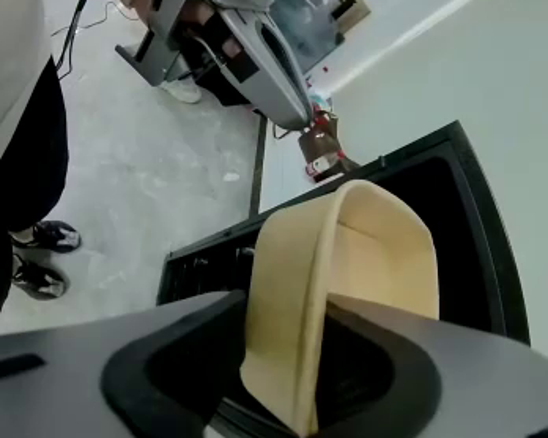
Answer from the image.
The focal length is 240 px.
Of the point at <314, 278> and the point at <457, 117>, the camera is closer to the point at <314, 278>.
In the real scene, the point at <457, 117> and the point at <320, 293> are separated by 1032 mm, point to point.
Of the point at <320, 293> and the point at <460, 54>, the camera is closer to the point at <320, 293>.
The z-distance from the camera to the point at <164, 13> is 124 mm.
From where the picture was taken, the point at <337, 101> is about 1298 mm away.
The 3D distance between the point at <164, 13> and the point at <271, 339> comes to 217 mm.
